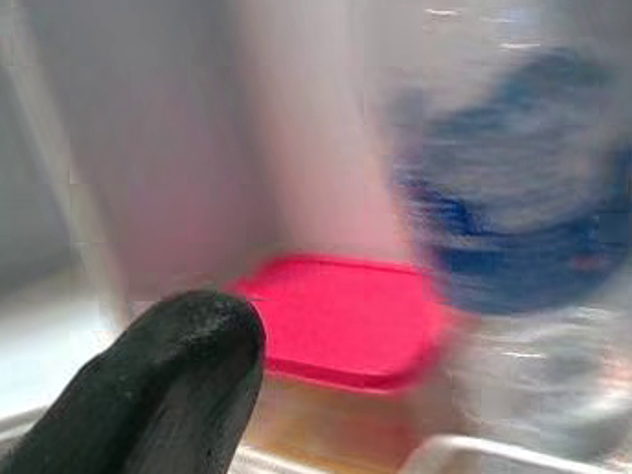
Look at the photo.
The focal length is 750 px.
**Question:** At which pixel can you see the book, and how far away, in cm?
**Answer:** no book in view

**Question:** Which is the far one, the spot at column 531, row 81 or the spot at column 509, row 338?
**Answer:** spot at column 509, row 338

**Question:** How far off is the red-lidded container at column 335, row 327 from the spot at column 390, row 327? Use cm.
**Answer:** 2.2

